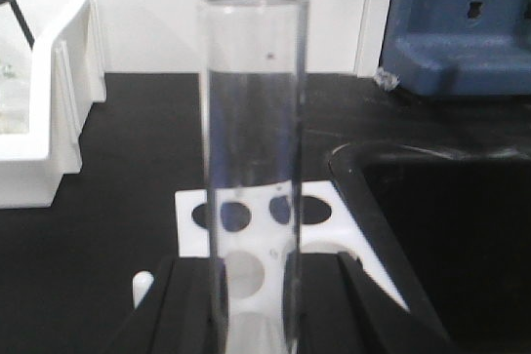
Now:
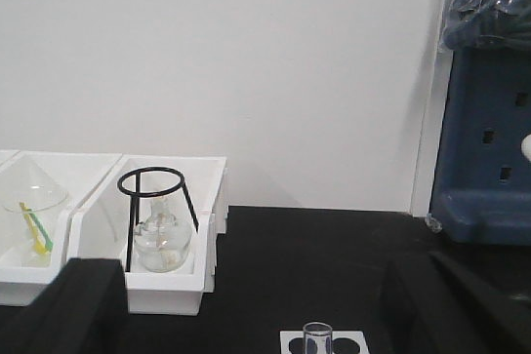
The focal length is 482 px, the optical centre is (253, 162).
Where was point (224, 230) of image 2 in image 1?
[101, 98]
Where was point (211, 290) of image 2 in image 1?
[75, 169]
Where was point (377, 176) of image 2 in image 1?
[313, 23]
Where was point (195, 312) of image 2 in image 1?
[47, 202]
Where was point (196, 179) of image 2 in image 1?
[51, 20]
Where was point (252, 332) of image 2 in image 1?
[141, 222]
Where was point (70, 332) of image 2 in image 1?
on the gripper
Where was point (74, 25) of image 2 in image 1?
out of view
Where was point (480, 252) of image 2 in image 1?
[448, 107]
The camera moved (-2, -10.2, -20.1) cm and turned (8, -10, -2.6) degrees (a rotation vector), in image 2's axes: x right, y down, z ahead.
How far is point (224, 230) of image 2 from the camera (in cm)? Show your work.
Same point in image 1: (101, 98)
Lens distortion: small
With the camera's turn undone = (101, 98) rotated by (-8, 10, 2.6) degrees = (192, 162)
Shift in y = 162 - 230 = -68 px
Pixels from centre = 162 - 162 = 0 px
Depth = (focal length * move down - pixels from centre * move ahead) / shift = (482 * (-10.2) - 0 * (-20.1)) / (-68) = (-4916.4 - 0) / (-68) = -4916.4 / (-68) = 72.3 cm
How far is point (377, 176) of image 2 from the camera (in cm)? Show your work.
Same point in image 1: (313, 23)
Lens distortion: small
With the camera's turn undone = (313, 23) rotated by (-8, 10, 2.6) degrees = (403, 95)
Shift in y = 95 - 176 = -81 px
Pixels from centre = 95 - 162 = -67 px
Depth = (focal length * move down - pixels from centre * move ahead) / shift = (482 * (-10.2) - (-67) * (-20.1)) / (-81) = (-4916.4 - 1346.7) / (-81) = -6263.1 / (-81) = 77.3 cm
